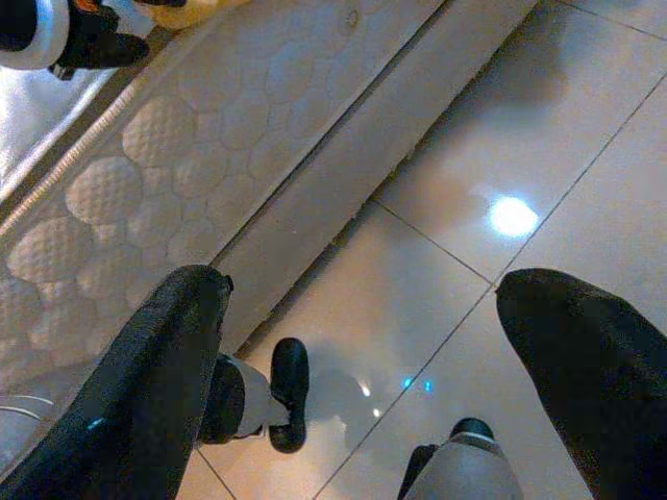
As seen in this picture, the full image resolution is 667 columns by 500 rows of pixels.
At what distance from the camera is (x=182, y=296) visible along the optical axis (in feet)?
0.265

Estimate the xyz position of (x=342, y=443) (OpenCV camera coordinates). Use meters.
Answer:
(0.016, 0.309, 0.665)

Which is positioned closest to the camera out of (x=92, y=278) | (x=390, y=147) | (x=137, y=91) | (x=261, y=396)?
(x=137, y=91)

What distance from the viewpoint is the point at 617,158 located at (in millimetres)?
682

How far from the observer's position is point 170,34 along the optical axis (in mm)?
313

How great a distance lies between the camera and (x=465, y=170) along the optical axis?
0.741 m

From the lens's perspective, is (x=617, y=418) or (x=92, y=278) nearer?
(x=617, y=418)

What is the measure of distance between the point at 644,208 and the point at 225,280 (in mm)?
748

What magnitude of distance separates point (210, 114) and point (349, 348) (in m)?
0.455

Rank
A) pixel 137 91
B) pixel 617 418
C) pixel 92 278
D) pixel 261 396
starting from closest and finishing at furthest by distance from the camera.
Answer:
pixel 617 418
pixel 137 91
pixel 92 278
pixel 261 396

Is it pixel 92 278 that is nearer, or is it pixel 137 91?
pixel 137 91

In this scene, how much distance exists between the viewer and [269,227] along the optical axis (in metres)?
0.544

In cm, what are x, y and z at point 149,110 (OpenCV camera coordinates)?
(-14.4, -10.7, 33.2)

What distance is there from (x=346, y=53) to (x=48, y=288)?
14.32 inches

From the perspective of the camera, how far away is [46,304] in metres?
0.364

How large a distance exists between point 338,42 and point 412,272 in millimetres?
395

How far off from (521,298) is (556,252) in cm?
64.7

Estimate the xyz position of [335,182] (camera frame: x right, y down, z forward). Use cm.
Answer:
(0.4, -9.0, 59.9)

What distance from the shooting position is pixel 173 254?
0.441 m

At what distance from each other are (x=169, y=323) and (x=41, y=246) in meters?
0.329

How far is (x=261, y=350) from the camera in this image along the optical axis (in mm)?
740

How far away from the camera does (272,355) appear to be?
0.717 m

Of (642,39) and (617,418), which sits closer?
(617,418)
